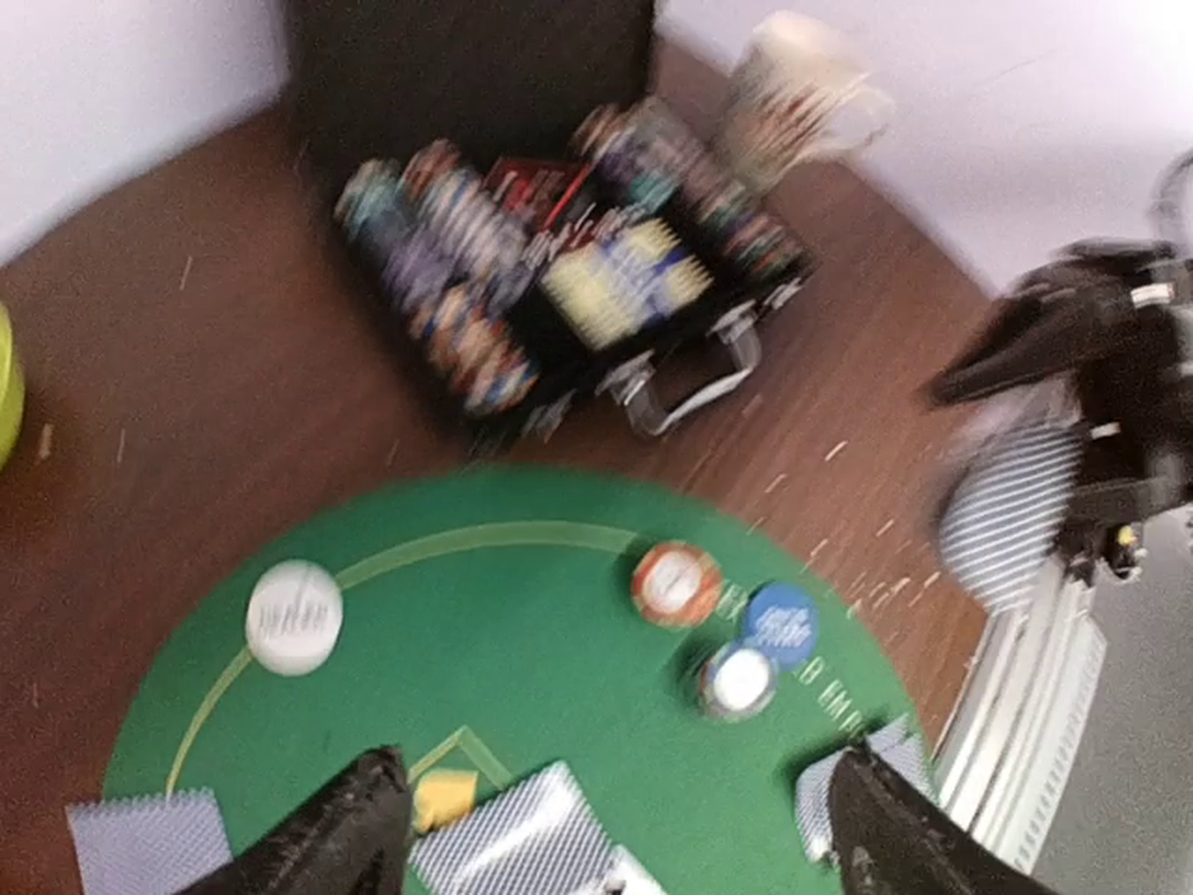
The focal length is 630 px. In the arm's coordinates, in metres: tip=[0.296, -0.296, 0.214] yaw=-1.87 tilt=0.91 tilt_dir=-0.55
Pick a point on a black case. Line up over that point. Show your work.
Black case: at (396, 75)
Where the gripper would land: (493, 752)
Offset right in the image ≈ -0.111 m
Offset up in the image ≈ 0.373 m
Image right, in the arm's axes = (cos(yaw), sin(yaw)) = (cos(-1.87), sin(-1.87)) = (-0.295, -0.956)
Image up, in the arm's axes = (-sin(yaw), cos(yaw)) = (0.956, -0.295)
Move = offset right * image right + offset up * image up = -0.111 * (-0.295, -0.956) + 0.373 * (0.956, -0.295) = (0.389, -0.004) m
New position = tip + move = (0.296, -0.296) + (0.389, -0.004) = (0.685, -0.300) m
Distance to move = sqrt(0.389^2 + (-0.004)^2) = 0.389 m
Lined up to begin with (within 0.02 m)? 0.389 >= 0.02, so no
